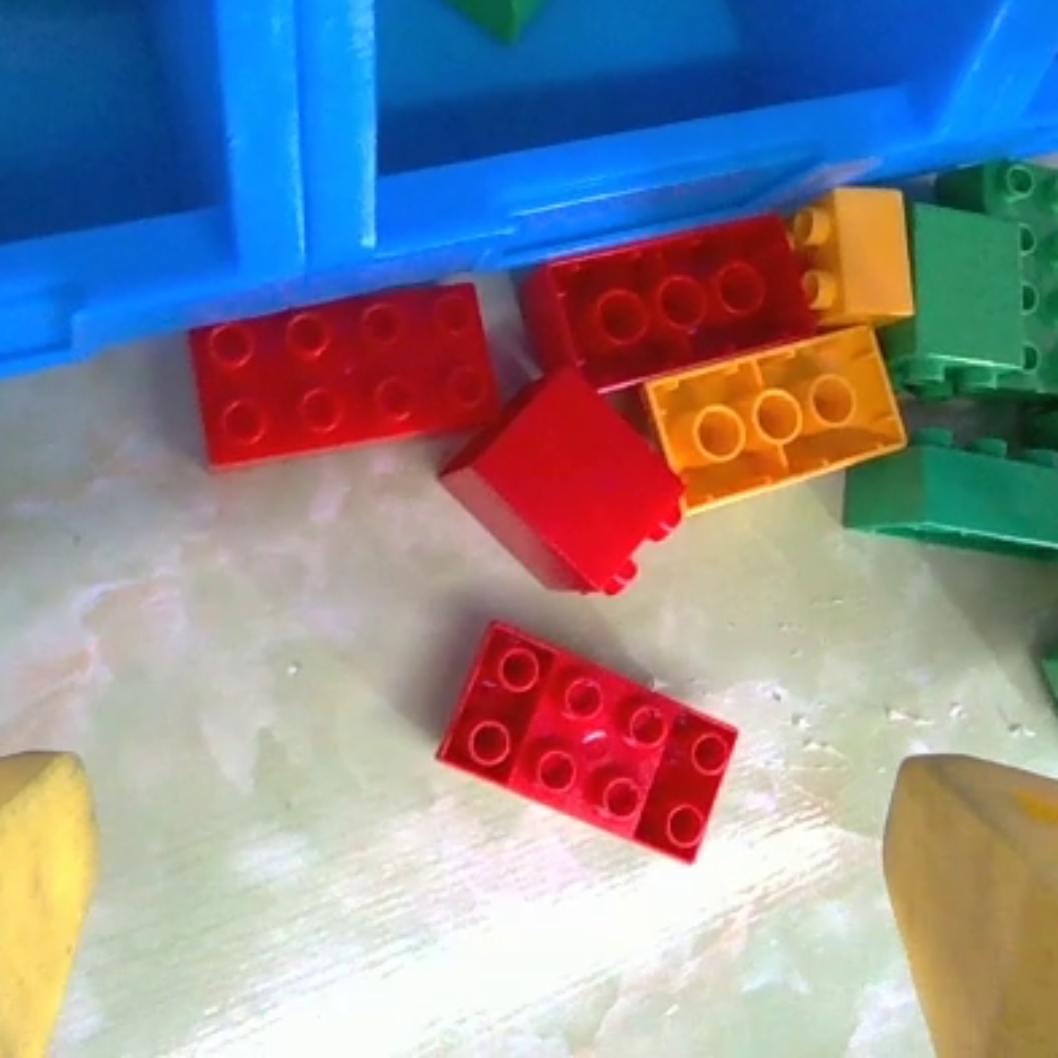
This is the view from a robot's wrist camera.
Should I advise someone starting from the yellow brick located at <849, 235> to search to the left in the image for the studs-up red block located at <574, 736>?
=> yes
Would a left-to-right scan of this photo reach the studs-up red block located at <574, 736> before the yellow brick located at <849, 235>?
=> yes
